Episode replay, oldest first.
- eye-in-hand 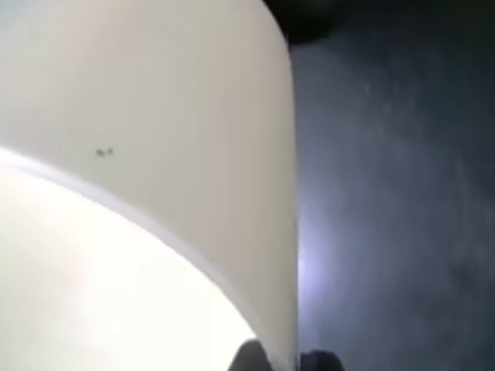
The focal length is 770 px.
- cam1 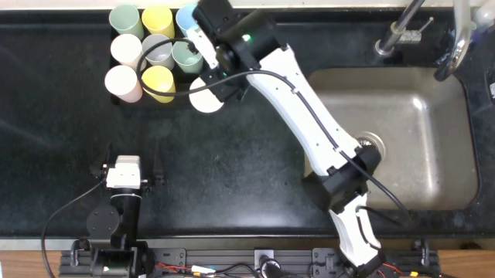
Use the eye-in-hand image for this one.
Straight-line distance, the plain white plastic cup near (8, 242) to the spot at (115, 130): 2.4 inches.
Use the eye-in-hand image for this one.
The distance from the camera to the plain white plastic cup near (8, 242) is 5.3 inches.
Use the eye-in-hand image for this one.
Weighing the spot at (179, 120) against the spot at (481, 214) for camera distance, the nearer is the spot at (179, 120).
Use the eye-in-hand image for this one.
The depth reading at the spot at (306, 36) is 10.7 inches.
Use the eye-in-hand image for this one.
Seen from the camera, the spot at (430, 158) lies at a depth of 10.9 inches.
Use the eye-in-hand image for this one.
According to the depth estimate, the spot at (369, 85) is 10.8 inches from the camera.
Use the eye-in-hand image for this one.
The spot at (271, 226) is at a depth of 3.8 inches.
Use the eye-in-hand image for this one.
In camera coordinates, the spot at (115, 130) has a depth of 3.2 inches.
